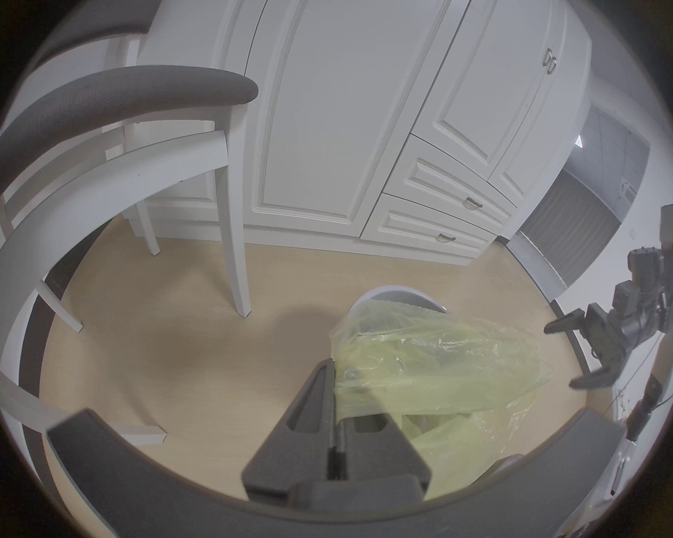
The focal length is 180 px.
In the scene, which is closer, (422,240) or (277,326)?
(277,326)

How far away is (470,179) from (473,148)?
11.5 cm

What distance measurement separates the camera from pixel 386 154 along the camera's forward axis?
41.7cm

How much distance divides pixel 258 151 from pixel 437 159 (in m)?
0.484

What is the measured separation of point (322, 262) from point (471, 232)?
70.0 cm

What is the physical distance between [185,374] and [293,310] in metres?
0.293

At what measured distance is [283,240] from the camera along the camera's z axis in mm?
587

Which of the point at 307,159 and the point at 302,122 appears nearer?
the point at 302,122

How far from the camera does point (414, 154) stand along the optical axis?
0.421 meters

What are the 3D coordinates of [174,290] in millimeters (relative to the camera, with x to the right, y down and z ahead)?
(-424, 54, 375)

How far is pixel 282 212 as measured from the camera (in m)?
0.498

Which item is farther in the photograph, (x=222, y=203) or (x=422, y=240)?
(x=422, y=240)

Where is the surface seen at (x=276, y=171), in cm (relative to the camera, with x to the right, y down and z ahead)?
(-14.8, -24.3, 40.4)

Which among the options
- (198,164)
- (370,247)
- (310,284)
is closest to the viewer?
(198,164)

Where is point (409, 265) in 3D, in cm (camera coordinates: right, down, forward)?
(31.9, -1.7, 76.4)

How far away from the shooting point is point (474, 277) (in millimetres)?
923

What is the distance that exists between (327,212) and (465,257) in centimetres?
83.0

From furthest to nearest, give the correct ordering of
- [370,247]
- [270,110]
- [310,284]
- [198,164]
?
[370,247], [310,284], [270,110], [198,164]

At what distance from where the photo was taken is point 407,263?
77.0 cm

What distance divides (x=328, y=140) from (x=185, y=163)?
351 mm

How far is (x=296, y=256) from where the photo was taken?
0.596 meters

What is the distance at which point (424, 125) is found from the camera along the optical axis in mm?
359

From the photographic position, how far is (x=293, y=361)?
1.221 ft
